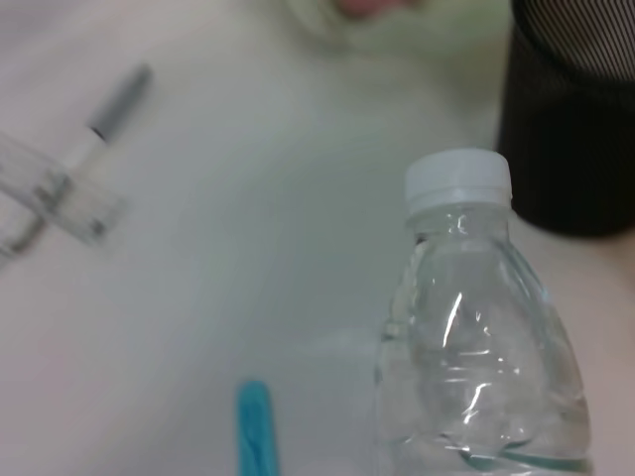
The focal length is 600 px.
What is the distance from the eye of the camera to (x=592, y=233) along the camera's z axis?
0.278 m

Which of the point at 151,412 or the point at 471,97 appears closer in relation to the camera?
the point at 151,412

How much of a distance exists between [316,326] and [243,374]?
0.039 metres

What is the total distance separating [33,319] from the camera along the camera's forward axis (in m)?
0.309

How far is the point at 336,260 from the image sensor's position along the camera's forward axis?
0.296 metres

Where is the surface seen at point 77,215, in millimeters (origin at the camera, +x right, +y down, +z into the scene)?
(-136, -13, 335)

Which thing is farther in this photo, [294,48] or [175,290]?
[294,48]

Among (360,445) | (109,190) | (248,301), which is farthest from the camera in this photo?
(109,190)

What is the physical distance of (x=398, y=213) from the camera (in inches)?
11.91

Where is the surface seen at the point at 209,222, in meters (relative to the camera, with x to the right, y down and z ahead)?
(-0.061, -0.009, 0.319)

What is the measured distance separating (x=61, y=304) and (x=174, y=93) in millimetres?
141

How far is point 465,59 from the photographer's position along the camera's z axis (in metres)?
0.341

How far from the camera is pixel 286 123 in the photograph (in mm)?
341

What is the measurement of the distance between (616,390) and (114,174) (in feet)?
0.905

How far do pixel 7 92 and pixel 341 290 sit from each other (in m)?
0.263

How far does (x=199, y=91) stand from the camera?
36.2 centimetres

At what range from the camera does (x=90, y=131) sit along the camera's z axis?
0.352m

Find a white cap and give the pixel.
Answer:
(459,180)
